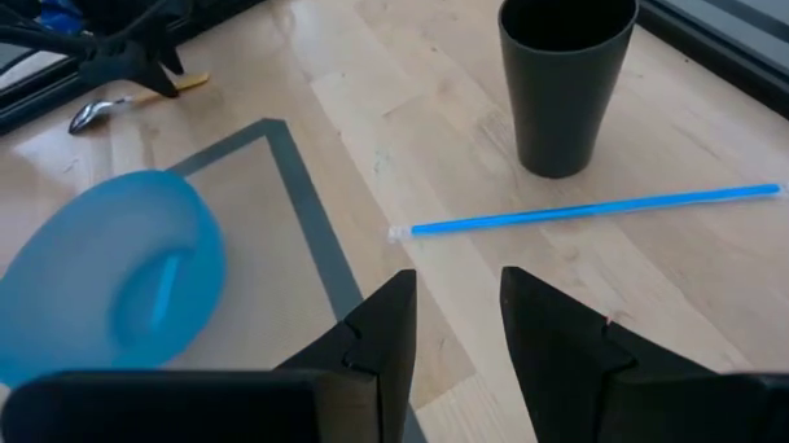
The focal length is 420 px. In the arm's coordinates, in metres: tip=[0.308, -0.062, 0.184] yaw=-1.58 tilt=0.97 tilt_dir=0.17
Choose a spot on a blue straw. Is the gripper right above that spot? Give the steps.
Blue straw: at (765, 191)
Spot straight below the gripper: (510, 402)
Error right in the picture ≈ 0.188 m
Error up in the picture ≈ 0.126 m
Picture right, in the arm's axes = (cos(yaw), sin(yaw)) = (cos(-1.58), sin(-1.58)) = (-0.009, -1.000)
Picture up, in the arm's axes = (-sin(yaw), cos(yaw)) = (1.000, -0.009)
Move = error right × picture right + error up × picture up = 0.188 × (-0.009, -1.000) + 0.126 × (1.000, -0.009) = (0.124, -0.189) m
New position = tip + move = (0.308, -0.062) + (0.124, -0.189) = (0.432, -0.251) m
Length of the move = √(0.124² + (-0.189)²) = 0.226 m
Lined up (within 0.02 m)? 0.226 ≥ 0.02, so no
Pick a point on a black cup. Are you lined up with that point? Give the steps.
Black cup: at (568, 14)
Spot straight below the gripper: (510, 402)
Error right in the picture ≈ 0.072 m
Error up in the picture ≈ 0.215 m
Picture right, in the arm's axes = (cos(yaw), sin(yaw)) = (cos(-1.58), sin(-1.58)) = (-0.009, -1.000)
Picture up, in the arm's axes = (-sin(yaw), cos(yaw)) = (1.000, -0.009)
Move = error right × picture right + error up × picture up = 0.072 × (-0.009, -1.000) + 0.215 × (1.000, -0.009) = (0.214, -0.074) m
New position = tip + move = (0.308, -0.062) + (0.214, -0.074) = (0.522, -0.136) m
Length of the move = √(0.214² + (-0.074)²) = 0.226 m
Lined up (within 0.02 m)? 0.226 ≥ 0.02, so no
